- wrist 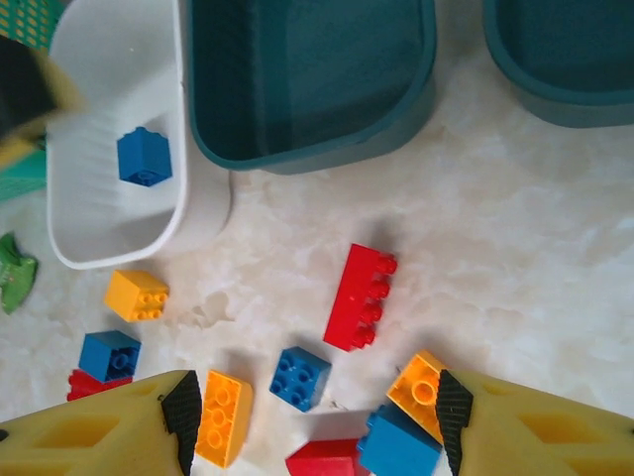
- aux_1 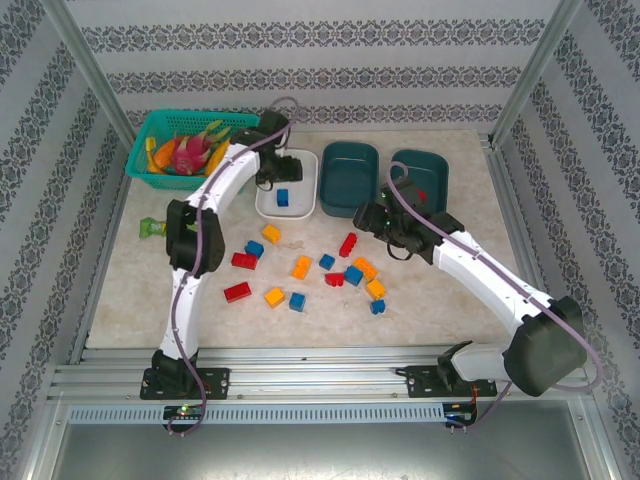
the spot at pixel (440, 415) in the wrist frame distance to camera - 9.2 centimetres.
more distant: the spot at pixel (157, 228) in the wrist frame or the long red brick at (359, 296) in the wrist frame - The spot at pixel (157, 228) in the wrist frame.
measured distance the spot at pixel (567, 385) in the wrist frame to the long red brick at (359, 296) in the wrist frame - 12.1 centimetres.
